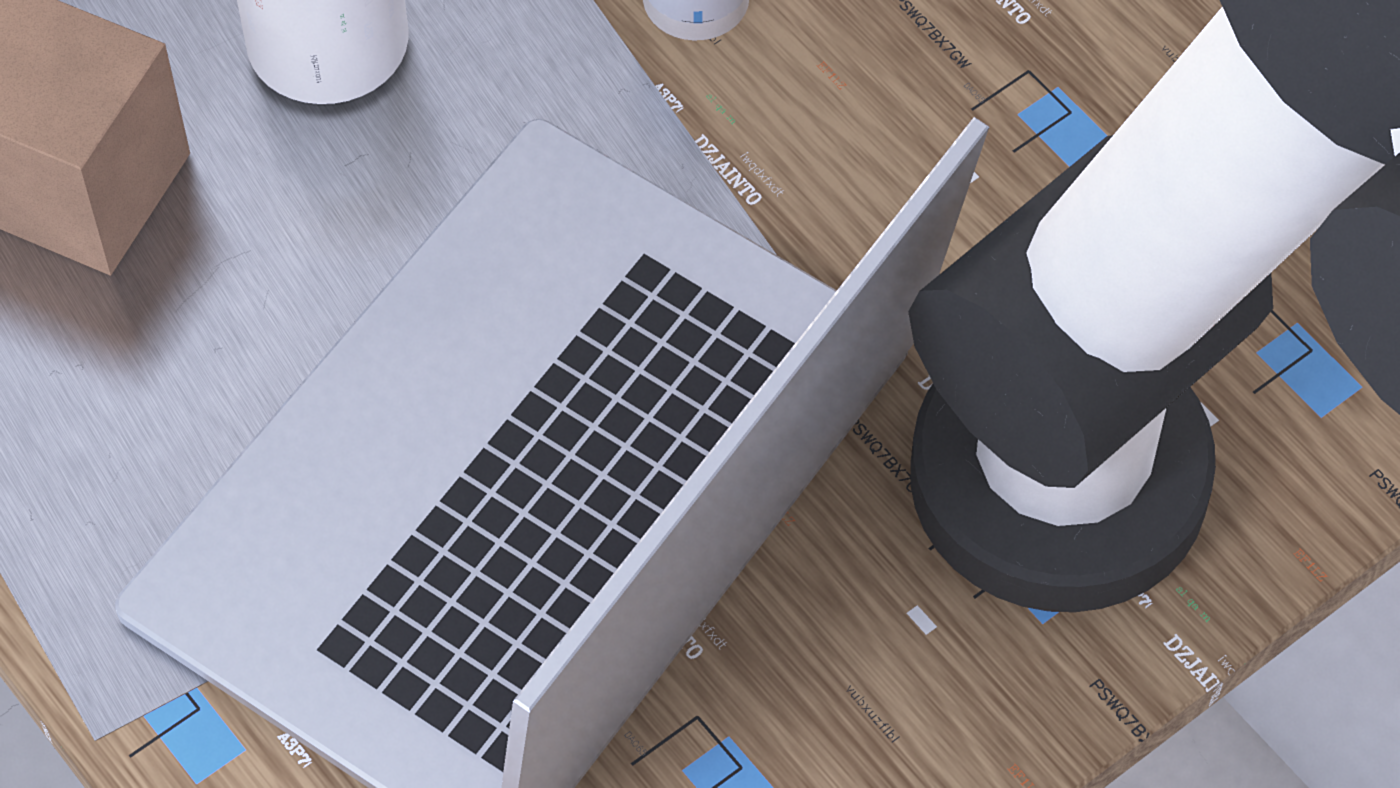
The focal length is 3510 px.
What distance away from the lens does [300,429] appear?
168.9 cm

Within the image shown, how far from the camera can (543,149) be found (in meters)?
1.768

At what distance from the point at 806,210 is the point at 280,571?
326 millimetres

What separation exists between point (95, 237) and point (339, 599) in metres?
0.225

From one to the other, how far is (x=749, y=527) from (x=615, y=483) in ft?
0.311

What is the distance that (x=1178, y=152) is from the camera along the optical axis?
1.321m

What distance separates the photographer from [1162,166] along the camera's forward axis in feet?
4.389

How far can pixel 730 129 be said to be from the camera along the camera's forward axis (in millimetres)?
1789

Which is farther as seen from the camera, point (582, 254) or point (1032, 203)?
point (582, 254)

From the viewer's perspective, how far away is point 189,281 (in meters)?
1.744

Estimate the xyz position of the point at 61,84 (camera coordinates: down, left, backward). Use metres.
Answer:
(-0.148, 0.306, -1.684)

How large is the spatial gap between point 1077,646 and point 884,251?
253 millimetres

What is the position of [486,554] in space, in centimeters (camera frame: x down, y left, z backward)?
(7.6, 10.1, -165.6)

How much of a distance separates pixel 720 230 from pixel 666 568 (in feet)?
1.020

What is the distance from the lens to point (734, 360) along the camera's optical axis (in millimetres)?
1706

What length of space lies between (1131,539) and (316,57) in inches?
18.59

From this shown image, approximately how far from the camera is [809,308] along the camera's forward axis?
1722 millimetres

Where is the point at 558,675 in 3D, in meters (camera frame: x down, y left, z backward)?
(0.112, 0.056, -1.401)

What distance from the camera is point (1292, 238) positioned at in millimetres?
1345

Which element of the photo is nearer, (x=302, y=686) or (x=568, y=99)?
(x=302, y=686)
